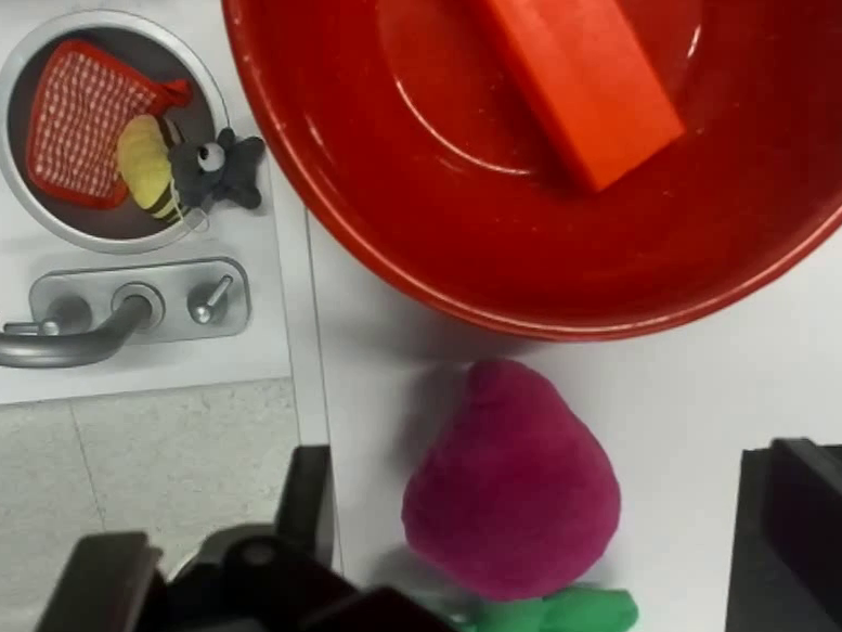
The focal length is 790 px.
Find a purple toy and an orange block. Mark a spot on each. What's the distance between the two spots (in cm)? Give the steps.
Purple toy: pixel (513, 492), depth ≈ 21.2 cm
Orange block: pixel (566, 39), depth ≈ 19.9 cm
Difference across the image ≈ 11.6 cm
Depth difference = 21.2 - 19.9 = 1.3 cm
Straight-line distance = √(difference across the image² + depth difference²) = √(11.6² + 1.3²) = 11.7 cm
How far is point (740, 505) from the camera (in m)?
0.264
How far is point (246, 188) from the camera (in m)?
0.556
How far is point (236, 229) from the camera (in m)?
0.588
